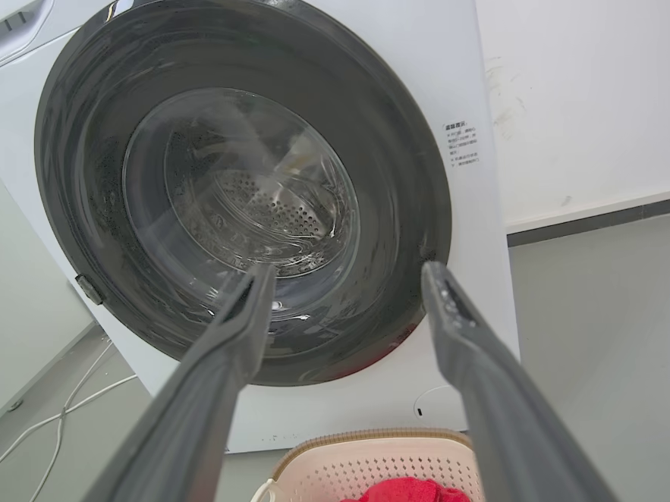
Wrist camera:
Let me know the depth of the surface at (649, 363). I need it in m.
The depth is 0.637 m.
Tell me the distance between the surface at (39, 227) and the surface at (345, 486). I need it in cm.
Roughly 58.5 cm.
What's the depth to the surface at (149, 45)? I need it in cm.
36.0 cm from the camera.
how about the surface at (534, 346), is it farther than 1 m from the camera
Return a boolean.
false
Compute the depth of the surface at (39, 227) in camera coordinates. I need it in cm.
It's about 52.2 cm away.
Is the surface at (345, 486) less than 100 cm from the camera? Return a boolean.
true
